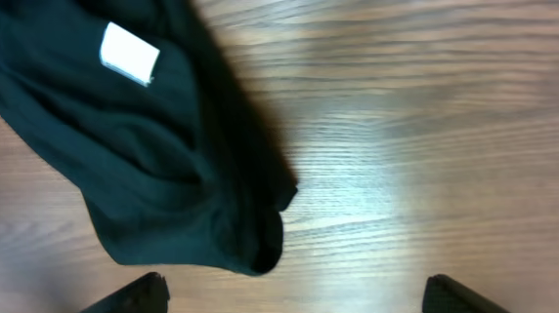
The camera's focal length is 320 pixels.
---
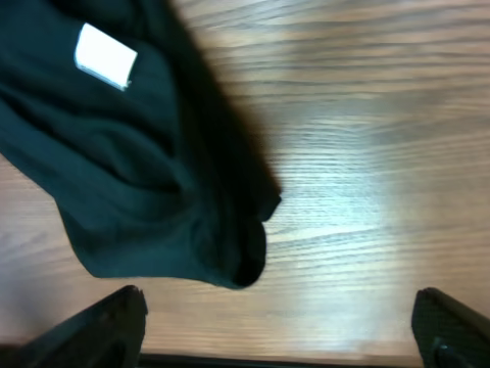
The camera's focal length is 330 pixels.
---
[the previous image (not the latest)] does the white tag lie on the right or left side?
left

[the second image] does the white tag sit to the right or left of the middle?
left

